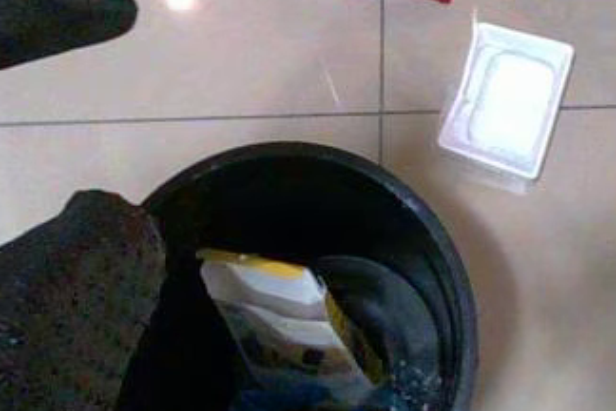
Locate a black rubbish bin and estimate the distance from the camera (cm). (464,316), 46cm
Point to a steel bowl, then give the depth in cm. Not visible.
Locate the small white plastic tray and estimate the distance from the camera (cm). (508,99), 74cm
